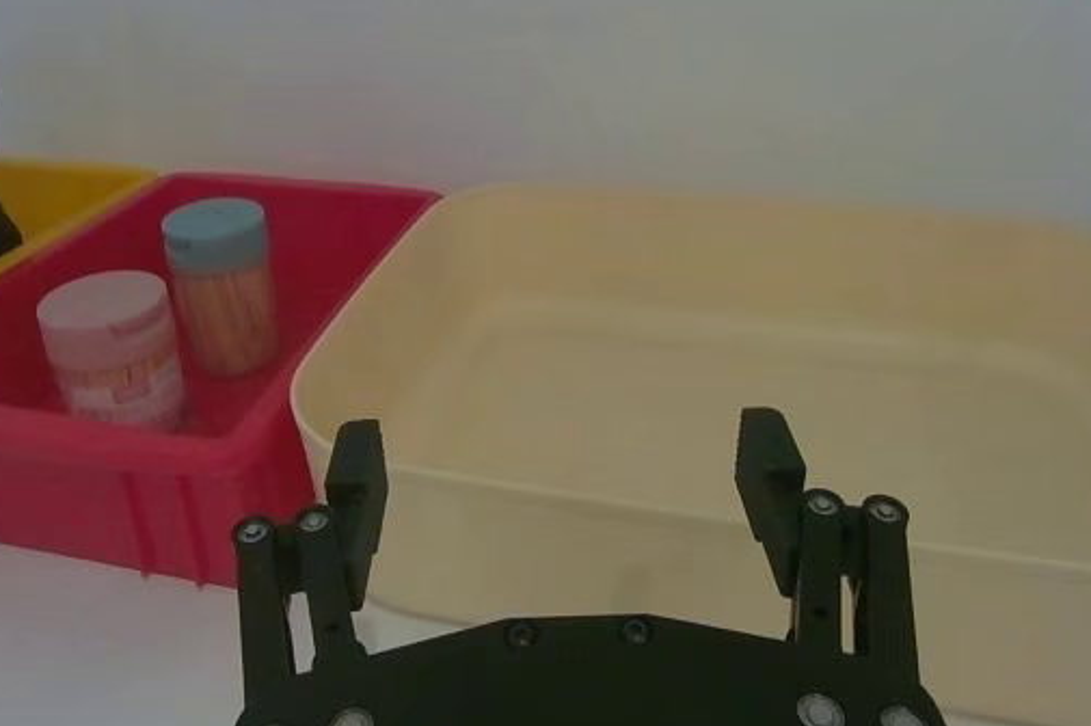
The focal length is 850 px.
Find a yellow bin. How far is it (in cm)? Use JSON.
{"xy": [52, 199], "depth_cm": 53.6}
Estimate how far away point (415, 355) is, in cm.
41.8
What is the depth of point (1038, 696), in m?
0.25
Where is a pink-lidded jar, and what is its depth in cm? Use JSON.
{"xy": [104, 323], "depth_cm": 33.3}
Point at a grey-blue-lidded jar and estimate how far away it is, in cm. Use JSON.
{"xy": [214, 236], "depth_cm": 40.4}
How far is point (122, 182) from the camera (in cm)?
52.1
